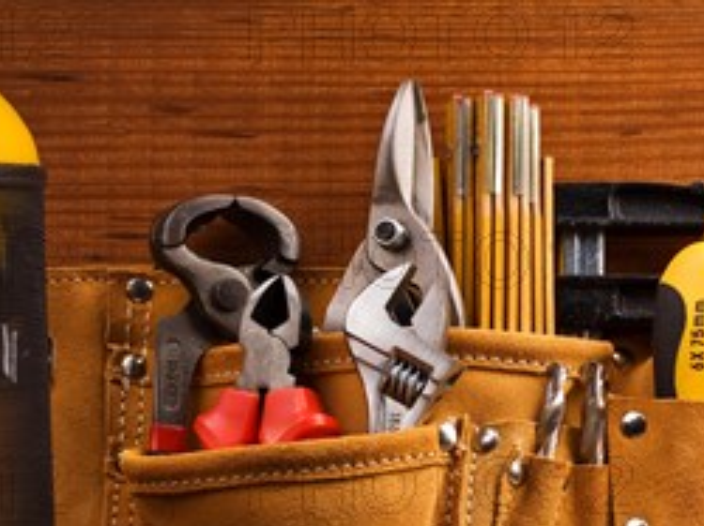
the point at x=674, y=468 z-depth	121 cm
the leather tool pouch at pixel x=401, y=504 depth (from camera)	116 cm
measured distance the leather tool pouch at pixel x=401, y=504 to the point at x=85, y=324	14 cm
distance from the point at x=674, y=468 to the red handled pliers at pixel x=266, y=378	14 cm
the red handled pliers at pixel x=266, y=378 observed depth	119 cm
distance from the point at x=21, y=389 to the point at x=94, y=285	10 cm
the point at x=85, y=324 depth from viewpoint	123 cm
